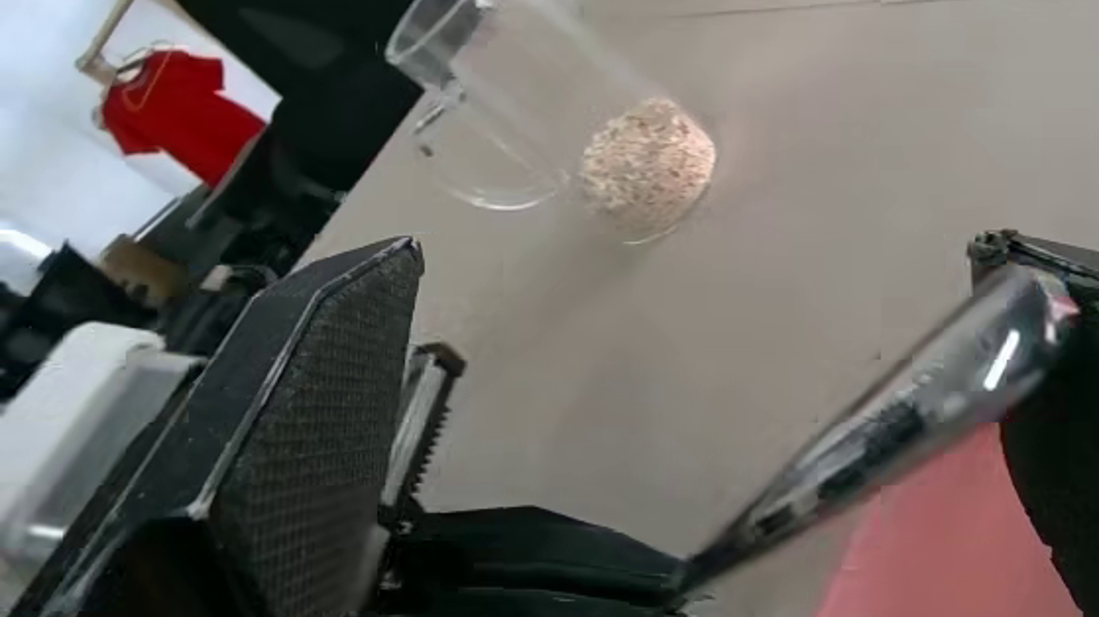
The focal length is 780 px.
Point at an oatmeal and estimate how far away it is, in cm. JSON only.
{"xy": [645, 158], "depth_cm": 29.8}
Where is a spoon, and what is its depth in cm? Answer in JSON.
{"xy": [907, 399], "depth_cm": 7.8}
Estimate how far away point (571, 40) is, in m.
0.279
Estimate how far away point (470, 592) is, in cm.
14.1
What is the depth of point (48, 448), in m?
0.123
